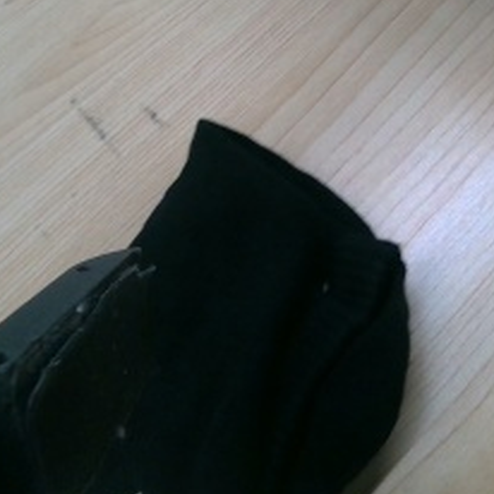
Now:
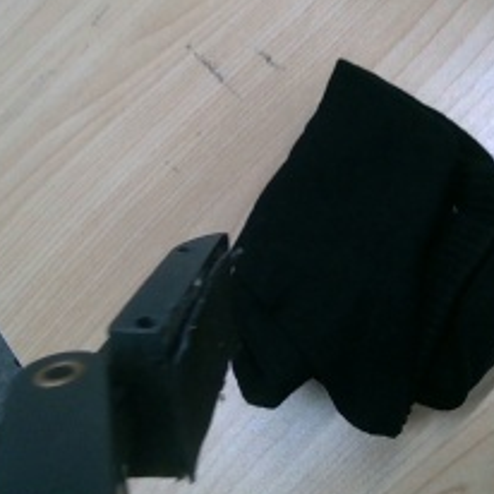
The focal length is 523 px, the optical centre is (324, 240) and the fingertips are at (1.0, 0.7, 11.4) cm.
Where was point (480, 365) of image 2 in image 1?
[337, 481]
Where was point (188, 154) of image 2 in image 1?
[60, 217]
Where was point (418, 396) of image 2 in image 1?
out of view
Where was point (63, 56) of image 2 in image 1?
out of view
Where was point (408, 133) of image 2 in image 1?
[270, 199]
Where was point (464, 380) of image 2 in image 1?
out of view
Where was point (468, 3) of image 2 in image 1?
[362, 59]
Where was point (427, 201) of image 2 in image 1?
[292, 279]
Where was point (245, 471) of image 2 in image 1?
out of view
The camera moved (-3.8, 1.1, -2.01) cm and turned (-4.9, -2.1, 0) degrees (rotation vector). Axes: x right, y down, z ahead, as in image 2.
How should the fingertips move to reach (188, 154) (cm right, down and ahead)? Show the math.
Match in image 1: (60, 217)
Lens distortion: small
With the camera's turn undone = (60, 217) rotated by (4.9, 2.1, 0) degrees = (82, 173)
Shift in x = 82 - 188 = -106 px
Pixels from centre = 82 - 324 = -242 px
Depth = (focal length * move right - pixels from centre * move ahead) / shift = (523 * (-3.8) - (-242) * (-2.01)) / (-106) = (-1987.4 - 486.42) / (-106) = -2473.82 / (-106) = 23.3 cm
Right of the camera = (x - centre x) * depth / focal length = (188 - 324) * 23.3 / 523 = -6.1 cm
Down from the camera = (y - centre y) * depth / focal length = (154 - 240) * 23.3 / 523 = -3.8 cm
Offset = (right, down, depth) - fingertips = (-6.1, -3.8, 23.3) - (1.0, 0.7, 11.4) = (-7.1, -4.5, 11.9) cm
If I closed now, would that point be between the fingertips? no
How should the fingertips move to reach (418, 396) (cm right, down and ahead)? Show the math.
Match in image 1: out of view, so can't triangulate
Estimated depth ~ 17.1 cm
Right of the camera = (x - centre x) * depth / focal length = (418 - 324) * 17.1 / 523 = 3.1 cm
Down from the camera = (y - centre y) * depth / focal length = (396 - 240) * 17.1 / 523 = 5.1 cm
Offset = (right, down, depth) - fingertips = (3.1, 5.1, 17.1) - (1.0, 0.7, 11.4) = (2.1, 4.4, 5.7) cm
If I closed now, would that point be between the fingertips? no
